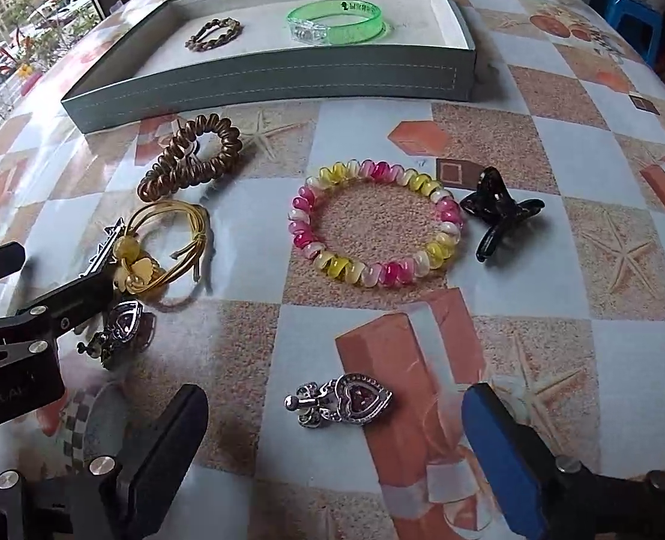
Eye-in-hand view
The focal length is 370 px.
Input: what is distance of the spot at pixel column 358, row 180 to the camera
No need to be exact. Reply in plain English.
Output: From where the picture was taken, the spot at pixel column 358, row 180 is about 0.17 m away.
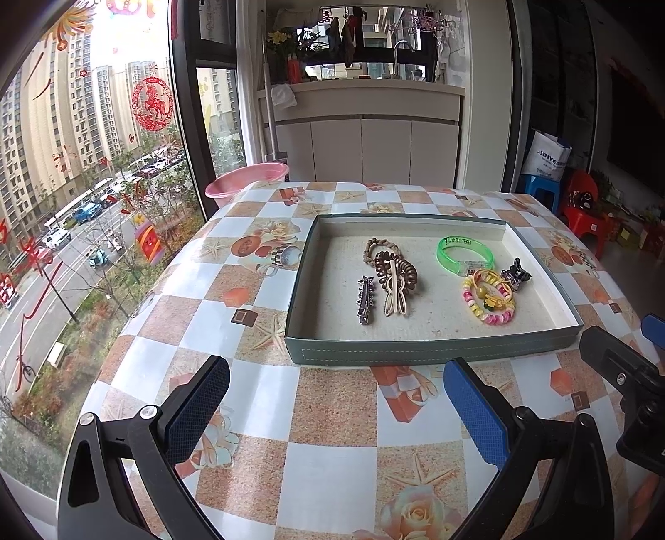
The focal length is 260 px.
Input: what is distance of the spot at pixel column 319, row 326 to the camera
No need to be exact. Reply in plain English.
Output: From where the picture was taken, the spot at pixel column 319, row 326 is about 0.24 m away.
